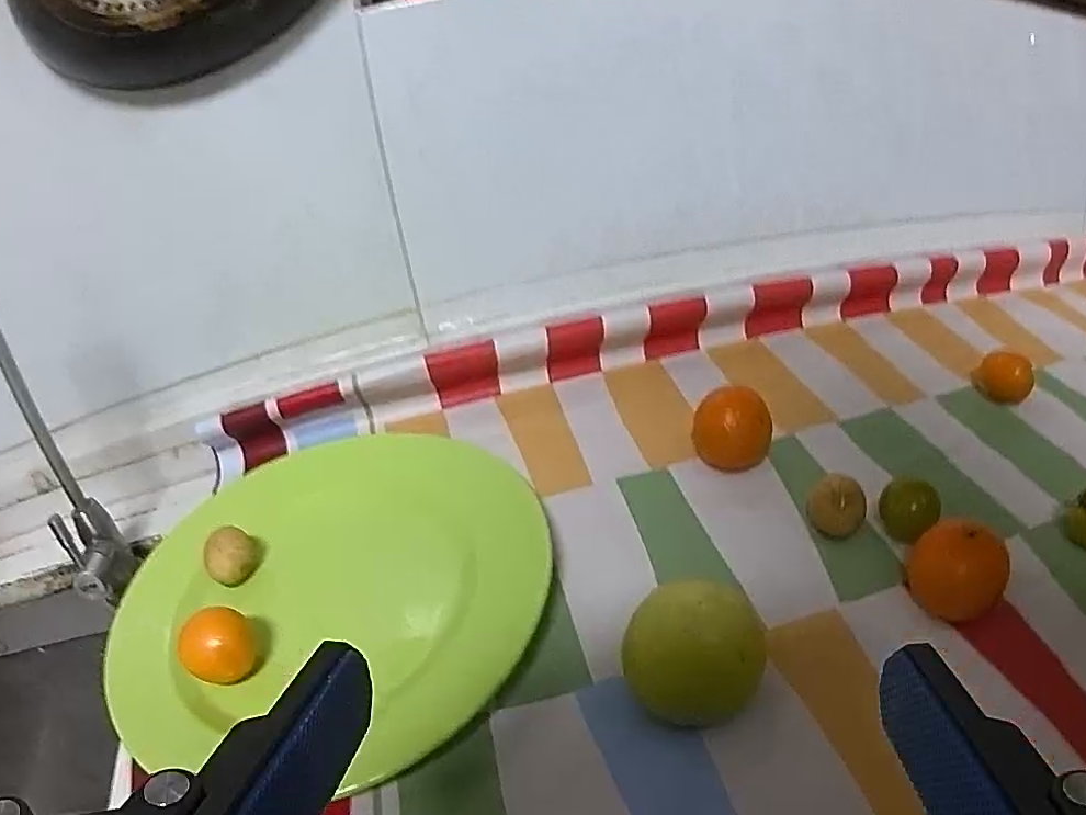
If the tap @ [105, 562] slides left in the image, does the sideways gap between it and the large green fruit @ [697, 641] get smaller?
no
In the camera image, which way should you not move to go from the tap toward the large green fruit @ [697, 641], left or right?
left
